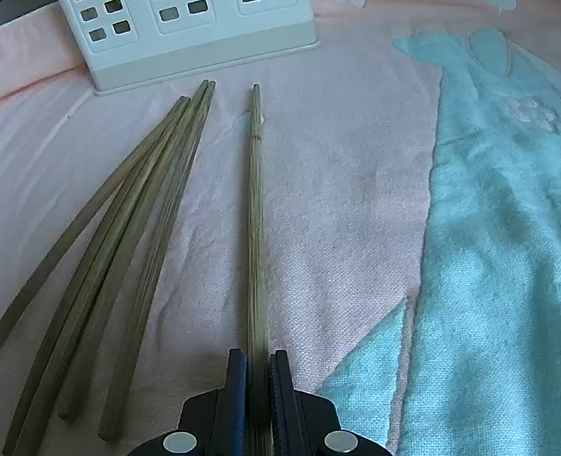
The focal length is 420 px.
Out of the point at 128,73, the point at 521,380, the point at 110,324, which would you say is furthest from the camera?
the point at 128,73

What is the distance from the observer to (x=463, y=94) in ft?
0.76

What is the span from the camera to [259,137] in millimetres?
223

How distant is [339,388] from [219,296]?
57 mm

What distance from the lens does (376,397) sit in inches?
4.59

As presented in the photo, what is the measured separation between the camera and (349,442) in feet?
0.25

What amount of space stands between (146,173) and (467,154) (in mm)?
164

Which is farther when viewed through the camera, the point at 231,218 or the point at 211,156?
the point at 211,156

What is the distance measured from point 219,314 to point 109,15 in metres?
0.26

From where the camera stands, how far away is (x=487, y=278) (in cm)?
13.5

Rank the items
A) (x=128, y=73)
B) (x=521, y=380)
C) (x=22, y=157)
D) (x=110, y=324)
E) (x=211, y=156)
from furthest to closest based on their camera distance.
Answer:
(x=128, y=73)
(x=22, y=157)
(x=211, y=156)
(x=110, y=324)
(x=521, y=380)

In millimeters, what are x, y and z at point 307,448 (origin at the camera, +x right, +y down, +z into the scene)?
(6, 45, 77)

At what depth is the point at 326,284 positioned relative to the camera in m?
0.15

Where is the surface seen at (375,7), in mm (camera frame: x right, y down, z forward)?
(91, -208, 343)

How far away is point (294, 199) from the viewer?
0.602 ft

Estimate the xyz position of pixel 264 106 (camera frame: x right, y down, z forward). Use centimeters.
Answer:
(-0.9, -7.6, 25.1)

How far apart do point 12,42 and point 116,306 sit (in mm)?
396

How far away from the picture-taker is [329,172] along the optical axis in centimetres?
19.3

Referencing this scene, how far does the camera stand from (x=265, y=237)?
169 mm

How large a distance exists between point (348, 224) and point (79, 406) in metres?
0.12

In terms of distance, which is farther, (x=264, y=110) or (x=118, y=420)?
(x=264, y=110)

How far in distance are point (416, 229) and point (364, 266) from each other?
0.03 metres

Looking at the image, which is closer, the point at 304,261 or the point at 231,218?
the point at 304,261
